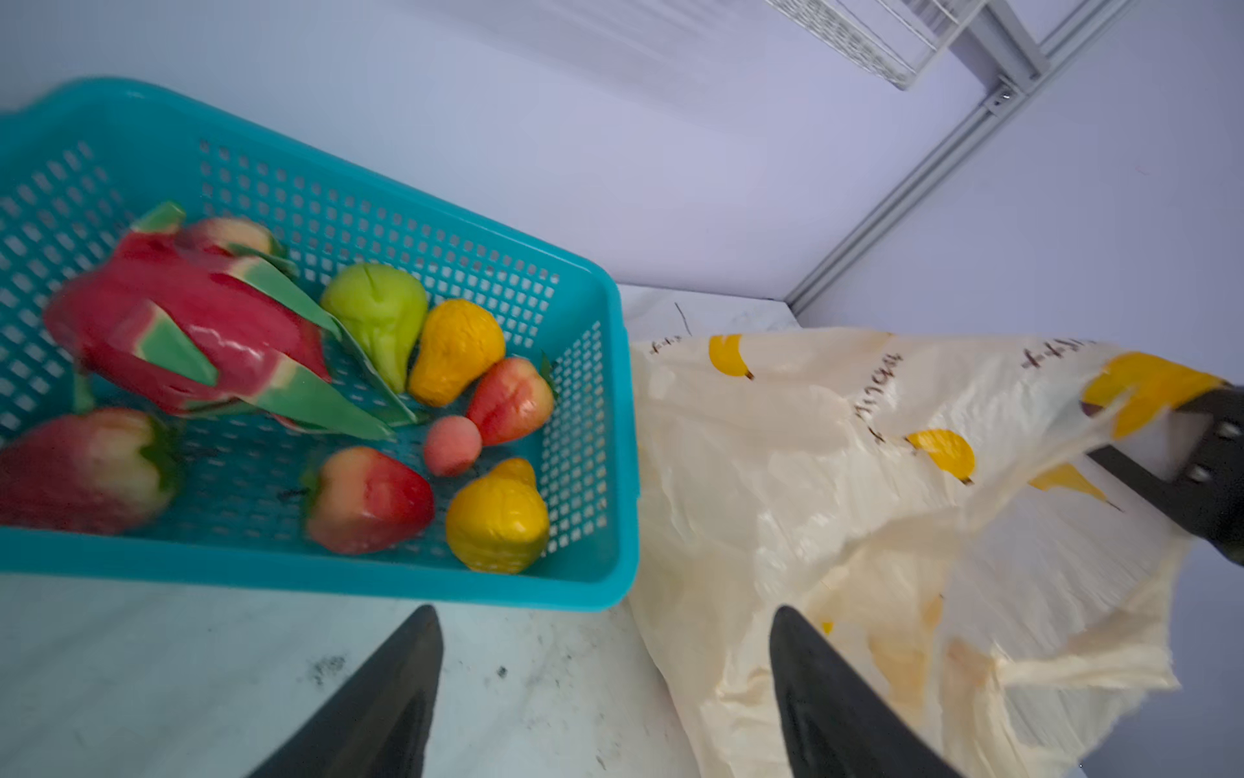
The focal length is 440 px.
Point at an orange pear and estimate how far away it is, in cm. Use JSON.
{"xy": [454, 351], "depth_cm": 33.3}
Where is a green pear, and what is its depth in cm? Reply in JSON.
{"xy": [381, 323], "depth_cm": 30.8}
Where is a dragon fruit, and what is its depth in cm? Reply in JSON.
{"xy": [188, 337], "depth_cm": 22.2}
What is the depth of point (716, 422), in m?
0.280
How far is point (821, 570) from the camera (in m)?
0.231
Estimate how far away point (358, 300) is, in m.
0.301
